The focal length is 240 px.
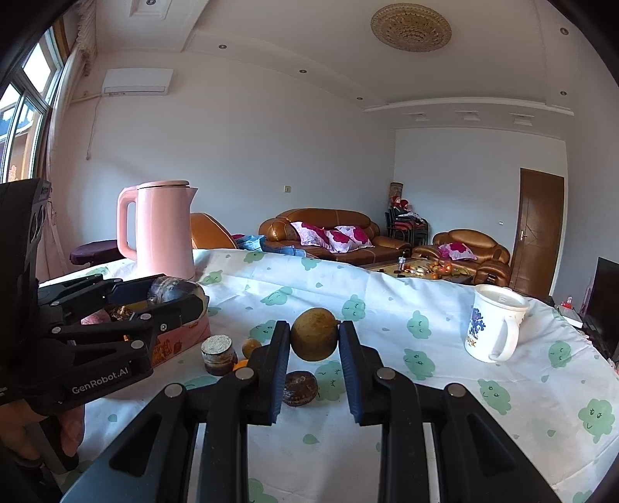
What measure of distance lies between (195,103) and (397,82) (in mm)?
2735

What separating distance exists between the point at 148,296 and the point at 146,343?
0.238 ft

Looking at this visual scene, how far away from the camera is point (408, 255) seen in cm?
342.8

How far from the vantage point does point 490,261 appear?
2704 mm

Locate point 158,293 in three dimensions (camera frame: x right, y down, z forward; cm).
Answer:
(-11.6, 2.0, 15.1)

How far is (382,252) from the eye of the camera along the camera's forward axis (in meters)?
3.083

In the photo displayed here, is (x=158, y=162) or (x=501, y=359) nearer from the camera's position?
(x=501, y=359)

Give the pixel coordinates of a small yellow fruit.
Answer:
(251, 346)

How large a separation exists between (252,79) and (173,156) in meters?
1.448

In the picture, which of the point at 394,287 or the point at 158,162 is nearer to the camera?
the point at 394,287

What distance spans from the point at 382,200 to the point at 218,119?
3316 mm

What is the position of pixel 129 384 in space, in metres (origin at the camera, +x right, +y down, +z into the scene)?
(-0.088, 0.057, 0.079)

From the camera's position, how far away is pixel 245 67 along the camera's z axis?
7.070 ft

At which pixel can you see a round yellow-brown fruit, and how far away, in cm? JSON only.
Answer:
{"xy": [313, 340], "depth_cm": 11.3}

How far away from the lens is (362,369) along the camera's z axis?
8.0 cm

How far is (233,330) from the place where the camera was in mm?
327

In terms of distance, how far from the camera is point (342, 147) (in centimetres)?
348.6

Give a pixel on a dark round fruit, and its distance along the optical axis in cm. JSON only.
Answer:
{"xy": [299, 388], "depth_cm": 20.1}

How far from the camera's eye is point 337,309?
0.421 meters

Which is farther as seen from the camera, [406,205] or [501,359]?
[406,205]
